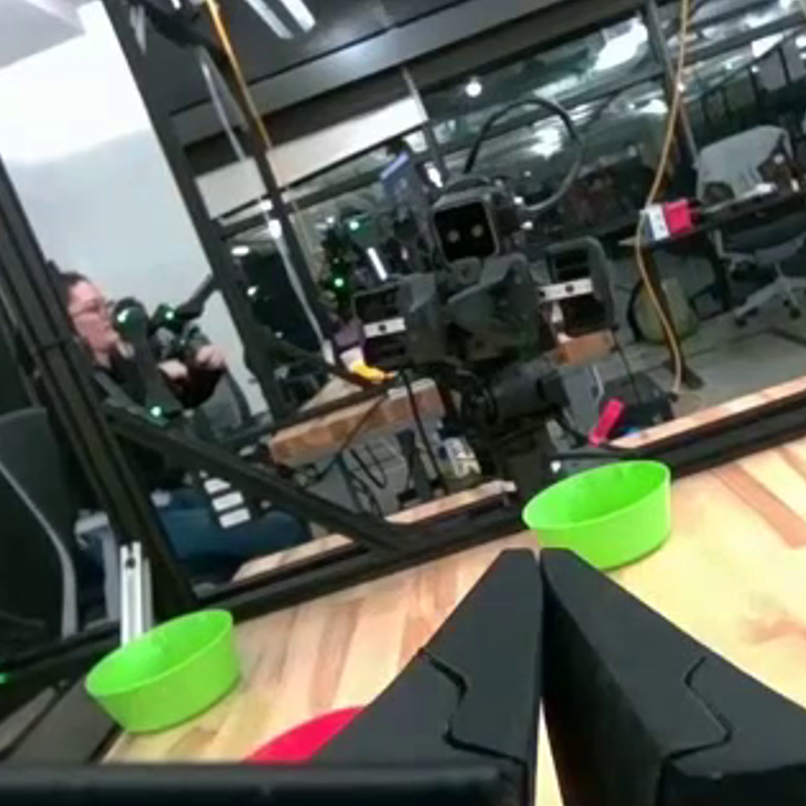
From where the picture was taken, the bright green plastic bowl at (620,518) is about 59.7 centimeters away.
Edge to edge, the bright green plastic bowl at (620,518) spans 9.7 centimeters.
